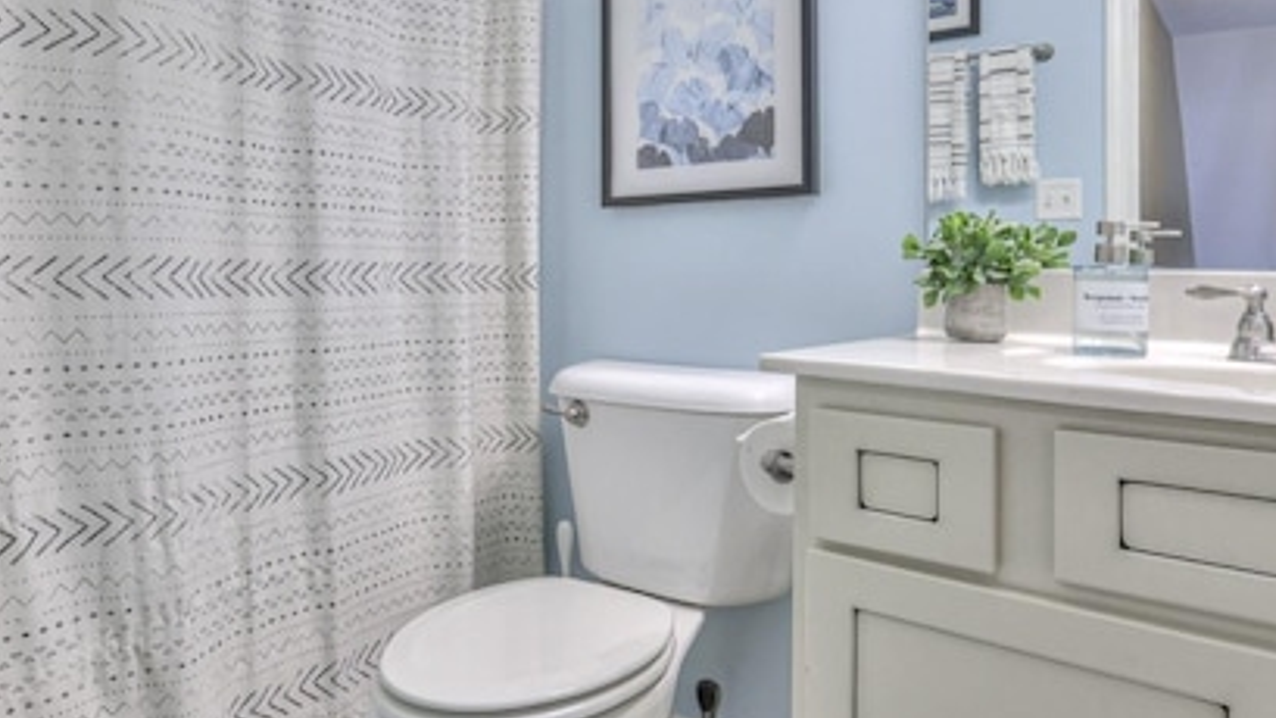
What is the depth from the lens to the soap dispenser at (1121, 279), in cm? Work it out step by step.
Edge pixels: (1137, 221), (1096, 355)
Physical size parallel to the image plane ≈ 17.7 cm
Size in pixels = √((1137 − 1096)² + (355 − 221)²) = 140 px
Focal length ≈ 880 px
Distance = focal length × physical size ÷ size in pixels = 880 × 17.7 ÷ 140 = 111.3 cm
